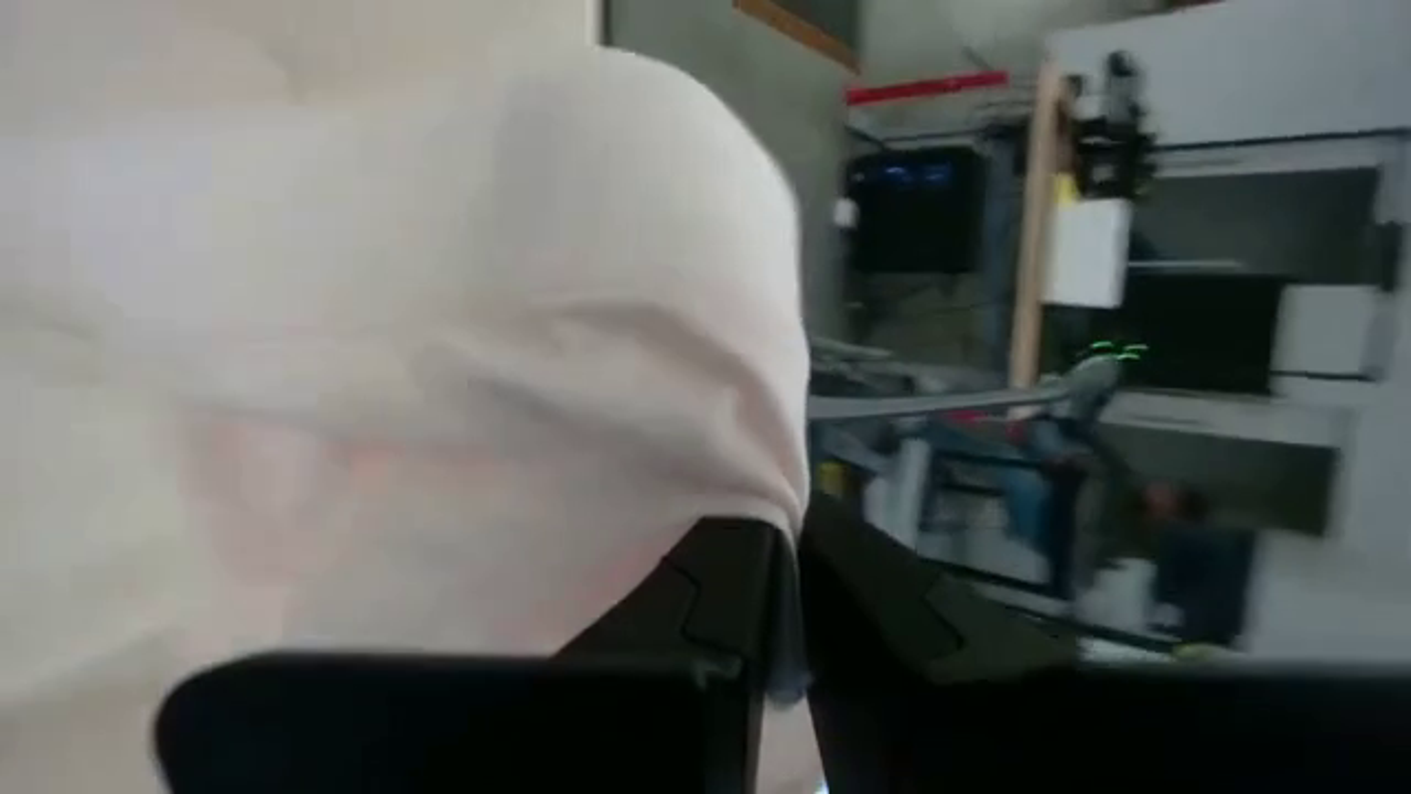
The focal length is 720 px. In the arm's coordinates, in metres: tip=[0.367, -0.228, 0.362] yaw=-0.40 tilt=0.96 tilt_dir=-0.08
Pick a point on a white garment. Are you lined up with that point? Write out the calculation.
White garment: at (739, 477)
Spot straight below the gripper: (114, 394)
Gap right in the picture ≈ -0.009 m, ignoring height (the point only appears right of the landing spot because of the viewpoint)
Gap up in the picture ≈ 0.008 m, ignoring height (the point only appears below the landing spot because of the viewpoint)
Picture right, in the arm's axes = (cos(yaw), sin(yaw)) = (cos(-0.40), sin(-0.40)) = (0.921, -0.389)
Picture up, in the arm's axes = (-sin(yaw), cos(yaw)) = (0.389, 0.921)
Move = gap right × picture right + gap up × picture up = -0.009 × (0.921, -0.389) + 0.008 × (0.389, 0.921) = (-0.005, 0.011) m
New position = tip + move = (0.367, -0.228) + (-0.005, 0.011) = (0.362, -0.217) m
Length of the move = √((-0.005)² + 0.011²) = 0.012 m
Lined up (within 0.02 m)? 0.012 < 0.02, so yes
